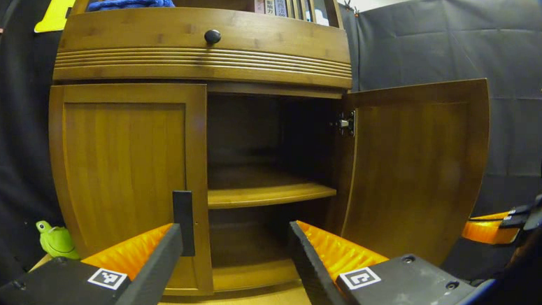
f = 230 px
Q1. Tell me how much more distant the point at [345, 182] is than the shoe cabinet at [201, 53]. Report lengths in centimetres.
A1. 11.4 cm

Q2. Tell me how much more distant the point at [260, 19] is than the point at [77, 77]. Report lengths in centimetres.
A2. 10.0 cm

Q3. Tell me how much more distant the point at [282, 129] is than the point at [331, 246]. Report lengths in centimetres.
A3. 62.1 cm

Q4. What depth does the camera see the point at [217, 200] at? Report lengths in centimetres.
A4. 38.4 cm

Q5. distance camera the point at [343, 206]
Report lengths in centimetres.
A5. 43.4 cm

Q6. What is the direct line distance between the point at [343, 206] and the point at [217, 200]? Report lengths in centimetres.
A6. 25.1 cm

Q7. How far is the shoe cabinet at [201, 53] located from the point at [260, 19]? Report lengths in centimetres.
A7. 13.7 cm

